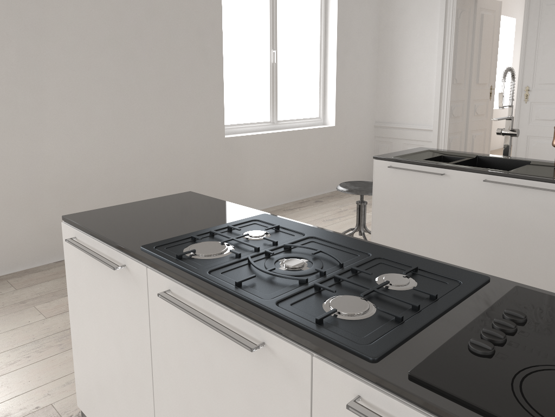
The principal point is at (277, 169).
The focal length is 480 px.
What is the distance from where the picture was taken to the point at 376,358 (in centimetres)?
86

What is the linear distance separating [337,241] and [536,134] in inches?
202

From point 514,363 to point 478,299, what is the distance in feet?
0.88

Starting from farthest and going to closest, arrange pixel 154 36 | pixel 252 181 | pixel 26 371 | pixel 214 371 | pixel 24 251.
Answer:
1. pixel 252 181
2. pixel 154 36
3. pixel 24 251
4. pixel 26 371
5. pixel 214 371

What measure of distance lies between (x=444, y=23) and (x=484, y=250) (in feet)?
12.4

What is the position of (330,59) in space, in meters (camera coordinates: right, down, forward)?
(0.66, -1.36, 5.89)

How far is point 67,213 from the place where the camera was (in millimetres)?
3765

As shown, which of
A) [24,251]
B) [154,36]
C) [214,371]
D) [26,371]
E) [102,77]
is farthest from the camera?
[154,36]

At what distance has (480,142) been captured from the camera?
6.52 m

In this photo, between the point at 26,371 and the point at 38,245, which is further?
the point at 38,245

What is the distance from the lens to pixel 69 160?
12.2ft

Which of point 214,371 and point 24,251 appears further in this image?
point 24,251

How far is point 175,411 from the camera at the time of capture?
1.33 m

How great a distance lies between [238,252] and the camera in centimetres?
137

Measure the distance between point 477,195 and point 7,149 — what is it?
124 inches

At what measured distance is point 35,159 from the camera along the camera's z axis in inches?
140

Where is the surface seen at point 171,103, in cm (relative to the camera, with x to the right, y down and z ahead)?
(-95, -60, 429)

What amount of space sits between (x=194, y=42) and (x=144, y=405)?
348 centimetres

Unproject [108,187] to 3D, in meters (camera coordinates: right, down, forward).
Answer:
(-1.40, 0.15, 3.98)

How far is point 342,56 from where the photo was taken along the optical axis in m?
5.90

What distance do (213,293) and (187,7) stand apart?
365cm

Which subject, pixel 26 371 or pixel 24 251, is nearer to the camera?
pixel 26 371

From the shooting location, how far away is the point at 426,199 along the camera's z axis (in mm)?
2957
